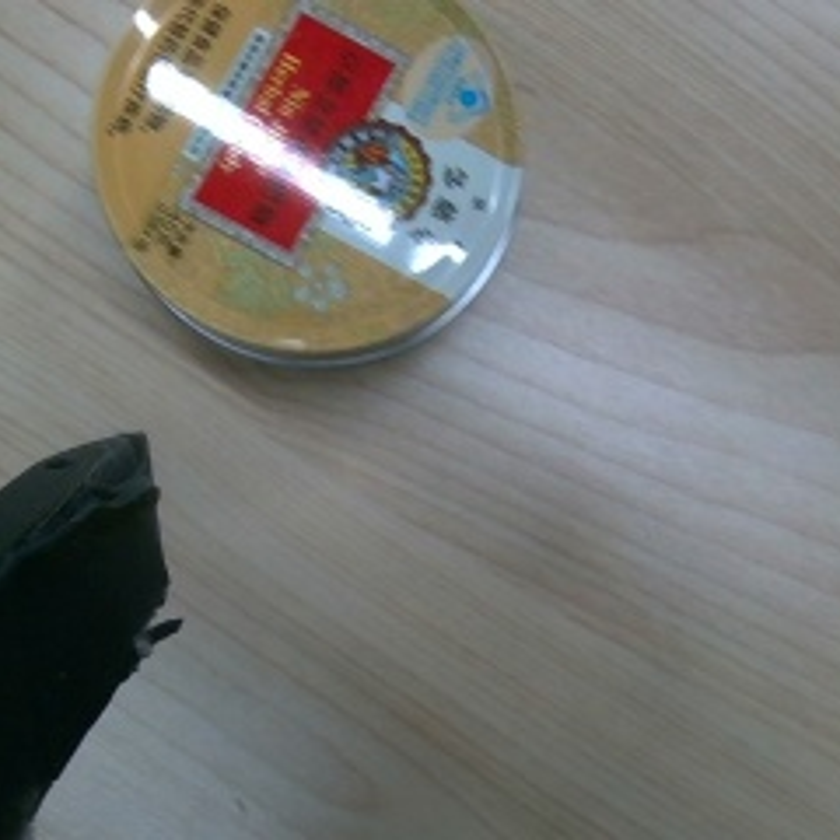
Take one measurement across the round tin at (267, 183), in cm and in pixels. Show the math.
Actual span: about 6.6 cm
Edge pixels: (99, 183), (519, 183)
Span in pixels = 519 - 99 = 420 px
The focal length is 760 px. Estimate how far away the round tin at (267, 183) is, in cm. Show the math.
Depth = focal length * actual span / span in pixels = 760 * 6.6 / 420 = 11.9 cm
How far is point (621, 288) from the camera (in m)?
0.149
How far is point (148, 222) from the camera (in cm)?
11.7
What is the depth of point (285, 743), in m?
0.136
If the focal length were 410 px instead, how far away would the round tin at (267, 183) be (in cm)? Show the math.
Depth = focal length * actual span / span in pixels = 410 * 6.6 / 420 = 6.4 cm
